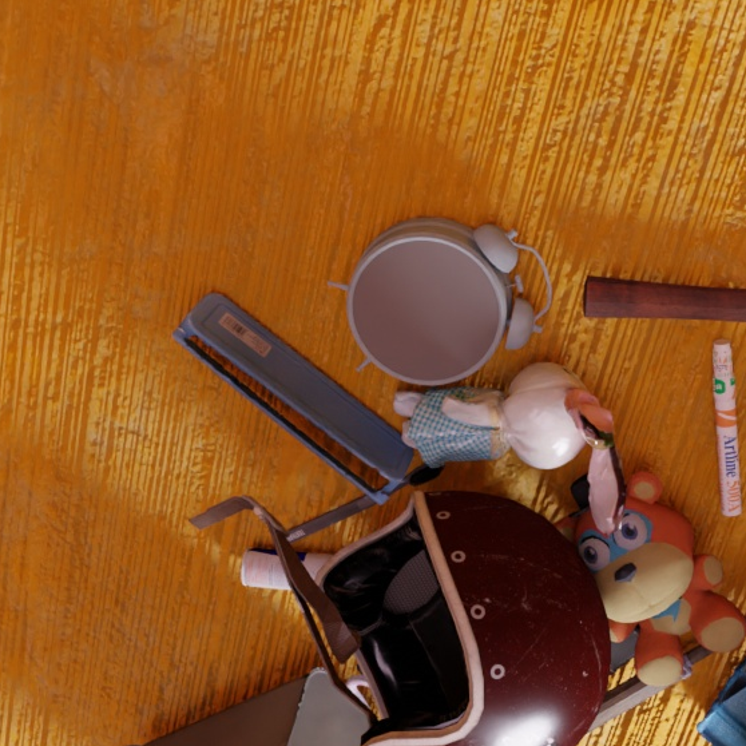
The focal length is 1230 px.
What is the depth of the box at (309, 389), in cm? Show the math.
Opposite edges: (189, 310), (405, 479)
True size ~ 21.3 cm
Apparent size = sqrt((405 - 189)**2 + (479 - 310)**2) = 274 px
Depth = focal length * true size / apparent size = 1230 * 21.3 / 274 = 95.6 cm
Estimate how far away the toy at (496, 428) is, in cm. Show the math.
Opposite edges: (394, 395), (623, 482)
True size ~ 18.8 cm
Apparent size = sqrt((623 - 394)**2 + (482 - 395)**2) = 245 px
Depth = focal length * true size / apparent size = 1230 * 18.8 / 245 = 94.4 cm
